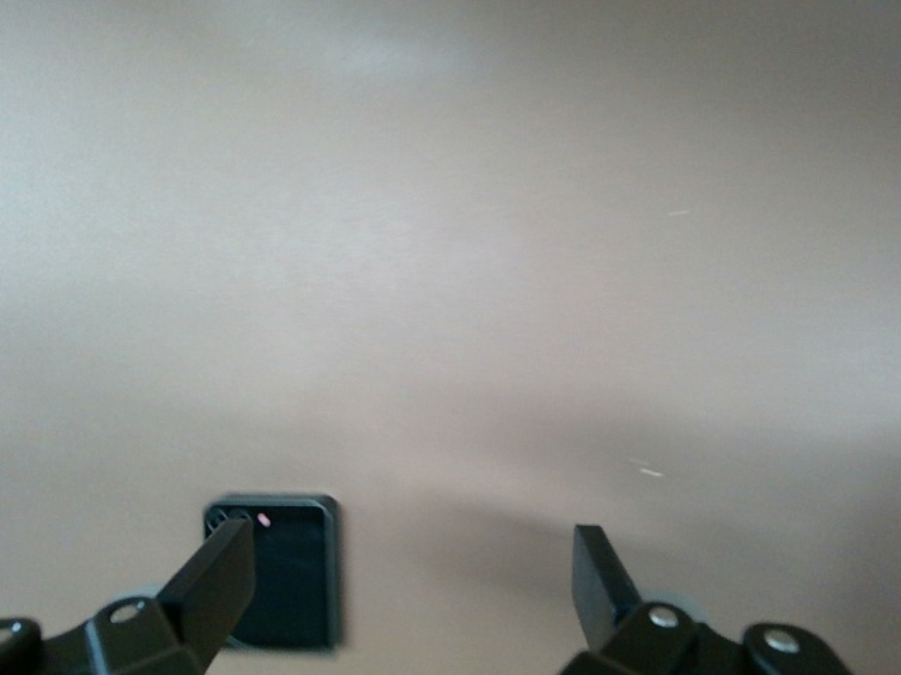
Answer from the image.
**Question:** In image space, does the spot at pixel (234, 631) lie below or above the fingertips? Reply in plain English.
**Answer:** In the picture, the spot at pixel (234, 631) is below the fingertips.

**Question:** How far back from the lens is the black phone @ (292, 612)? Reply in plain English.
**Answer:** The scene depth at the black phone @ (292, 612) is 300 millimetres.

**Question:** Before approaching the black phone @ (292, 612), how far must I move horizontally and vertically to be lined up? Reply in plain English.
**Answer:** Lining the jaws up with the black phone @ (292, 612) requires a translation of 78 millimetres left and 107 millimetres down.

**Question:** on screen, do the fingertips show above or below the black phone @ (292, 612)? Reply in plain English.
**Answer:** The fingertips appear above the black phone @ (292, 612) in the frame.

